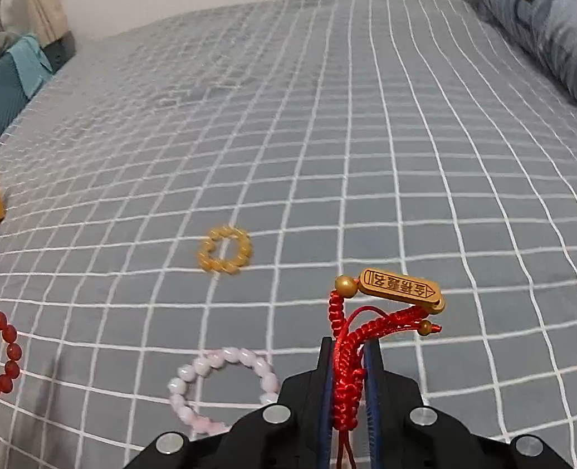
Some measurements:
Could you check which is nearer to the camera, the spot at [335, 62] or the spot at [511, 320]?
The nearer one is the spot at [511, 320].
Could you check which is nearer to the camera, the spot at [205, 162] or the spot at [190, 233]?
The nearer one is the spot at [190, 233].
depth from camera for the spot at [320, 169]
Looks like 35.1 cm.
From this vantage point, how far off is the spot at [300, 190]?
It's roughly 33.0 cm from the lens.
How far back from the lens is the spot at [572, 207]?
I'd say 25.6 cm.
